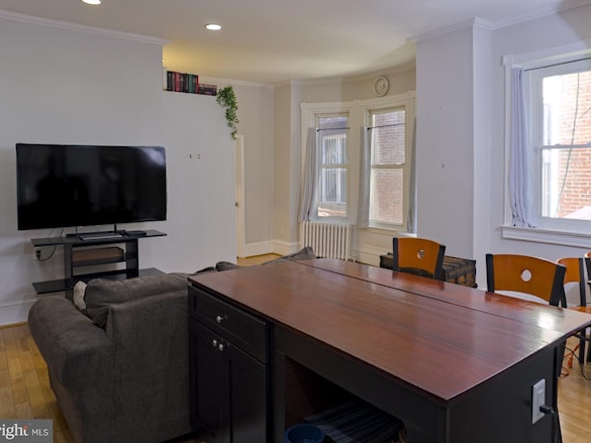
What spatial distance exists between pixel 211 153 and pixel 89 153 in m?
1.56

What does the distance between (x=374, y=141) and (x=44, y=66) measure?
4.17 meters

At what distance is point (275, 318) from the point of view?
5.26 ft

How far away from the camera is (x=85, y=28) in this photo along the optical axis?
4.47 meters

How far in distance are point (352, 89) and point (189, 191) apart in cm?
299

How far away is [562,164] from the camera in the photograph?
4049 mm

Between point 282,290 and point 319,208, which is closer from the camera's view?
point 282,290

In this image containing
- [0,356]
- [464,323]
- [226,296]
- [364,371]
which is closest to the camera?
[364,371]

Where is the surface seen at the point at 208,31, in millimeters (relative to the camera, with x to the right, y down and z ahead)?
(-891, -1951, 4698)

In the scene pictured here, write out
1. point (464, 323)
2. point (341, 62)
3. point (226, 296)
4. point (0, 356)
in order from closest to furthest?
point (464, 323) < point (226, 296) < point (0, 356) < point (341, 62)

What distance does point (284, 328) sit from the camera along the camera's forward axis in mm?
1562

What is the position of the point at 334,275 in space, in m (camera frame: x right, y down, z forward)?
(0.20, 0.27, 2.27)

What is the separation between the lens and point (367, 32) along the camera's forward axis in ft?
15.3

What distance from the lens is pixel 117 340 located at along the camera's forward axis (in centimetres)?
208

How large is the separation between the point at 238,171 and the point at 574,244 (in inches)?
189

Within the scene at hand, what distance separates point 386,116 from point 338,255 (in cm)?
214

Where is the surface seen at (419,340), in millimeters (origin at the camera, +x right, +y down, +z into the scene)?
(375, 359, 1365)

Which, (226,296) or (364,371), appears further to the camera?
(226,296)

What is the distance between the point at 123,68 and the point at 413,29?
2.97m

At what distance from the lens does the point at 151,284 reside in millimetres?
2250

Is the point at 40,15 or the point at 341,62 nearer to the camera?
the point at 40,15

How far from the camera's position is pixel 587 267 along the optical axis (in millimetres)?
3058

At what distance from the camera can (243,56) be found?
18.5 feet
